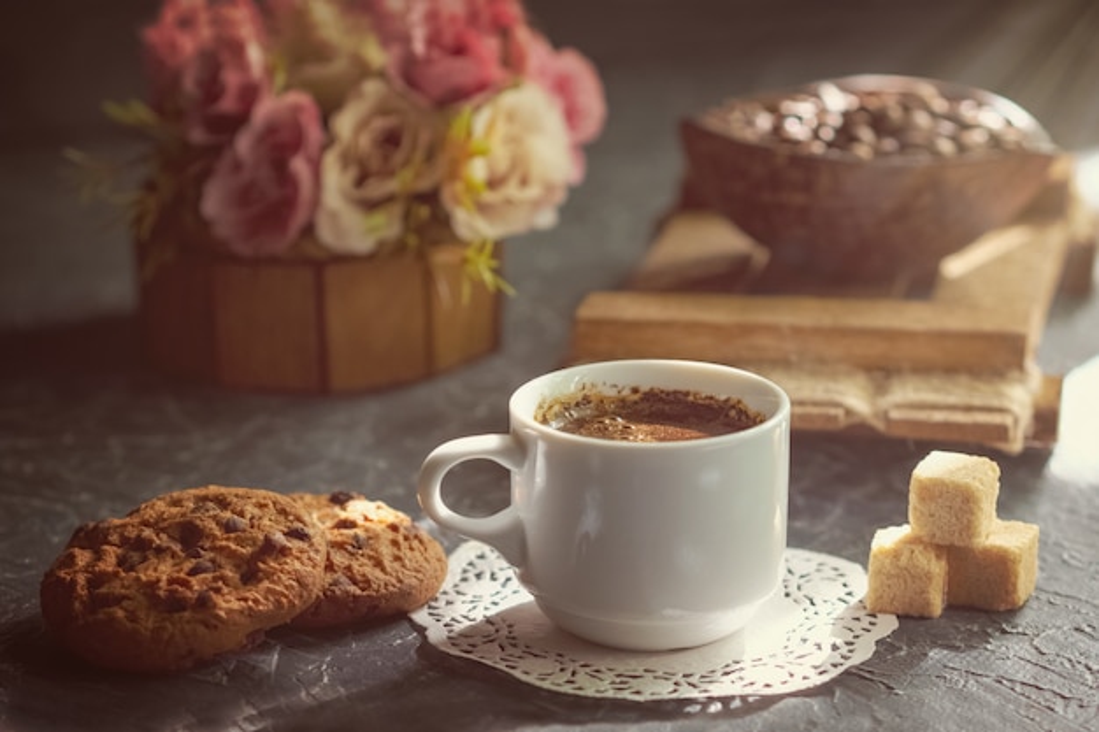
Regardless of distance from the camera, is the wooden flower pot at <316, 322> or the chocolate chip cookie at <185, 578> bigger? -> The wooden flower pot is the bigger object.
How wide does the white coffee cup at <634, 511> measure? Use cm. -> Approximately 8.7 cm.
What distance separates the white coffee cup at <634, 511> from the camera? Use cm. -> Maybe 56.0 cm.
